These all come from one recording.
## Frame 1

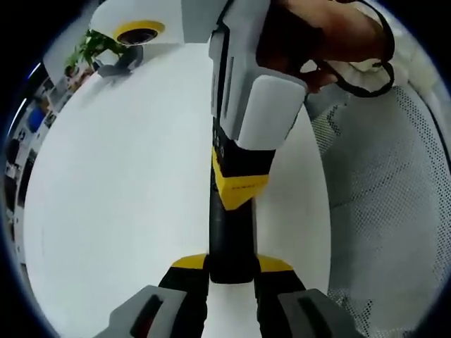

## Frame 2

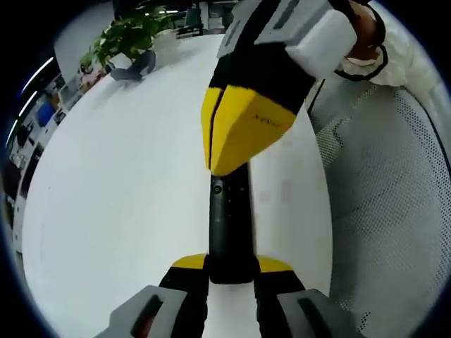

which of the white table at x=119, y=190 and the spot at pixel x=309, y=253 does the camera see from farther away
the white table at x=119, y=190
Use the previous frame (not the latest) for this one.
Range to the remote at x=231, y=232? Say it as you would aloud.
eleven centimetres
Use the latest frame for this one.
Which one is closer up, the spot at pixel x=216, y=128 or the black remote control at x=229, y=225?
the spot at pixel x=216, y=128
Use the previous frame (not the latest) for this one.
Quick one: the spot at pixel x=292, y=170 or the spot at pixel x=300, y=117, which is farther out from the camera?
the spot at pixel x=300, y=117
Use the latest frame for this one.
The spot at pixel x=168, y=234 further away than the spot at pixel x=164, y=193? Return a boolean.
false
